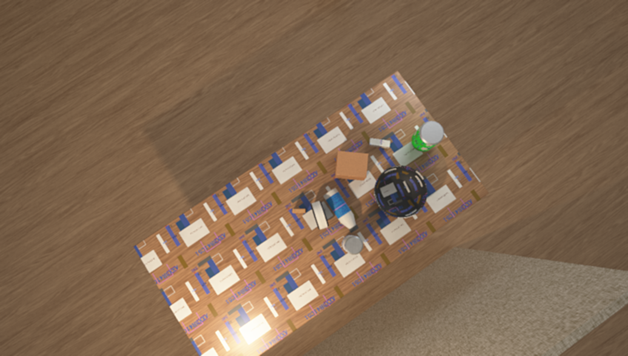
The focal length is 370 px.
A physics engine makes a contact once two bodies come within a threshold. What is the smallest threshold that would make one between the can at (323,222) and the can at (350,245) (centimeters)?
6.2 cm

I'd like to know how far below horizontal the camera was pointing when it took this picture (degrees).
82°

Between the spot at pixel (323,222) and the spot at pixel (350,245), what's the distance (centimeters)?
11.4 cm

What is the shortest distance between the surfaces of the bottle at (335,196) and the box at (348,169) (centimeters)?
3.5 cm

